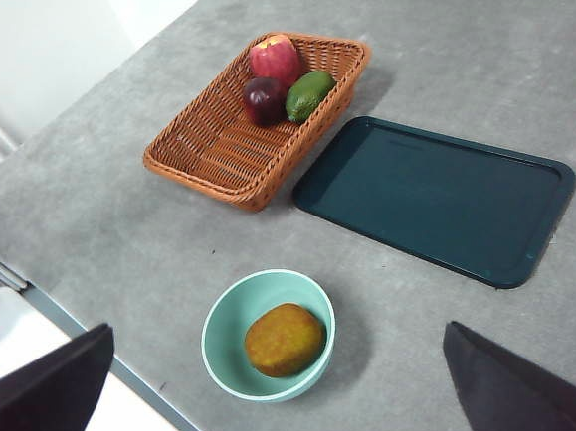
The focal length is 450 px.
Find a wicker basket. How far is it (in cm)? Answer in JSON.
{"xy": [209, 150], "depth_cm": 62.6}
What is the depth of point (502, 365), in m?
0.095
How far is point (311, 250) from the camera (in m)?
0.491
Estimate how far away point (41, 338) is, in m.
0.516
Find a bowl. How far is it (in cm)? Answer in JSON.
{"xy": [267, 289], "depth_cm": 43.4}
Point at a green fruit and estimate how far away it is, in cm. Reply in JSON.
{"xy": [311, 88], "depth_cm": 56.2}
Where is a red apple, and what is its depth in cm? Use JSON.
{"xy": [274, 59], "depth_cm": 60.2}
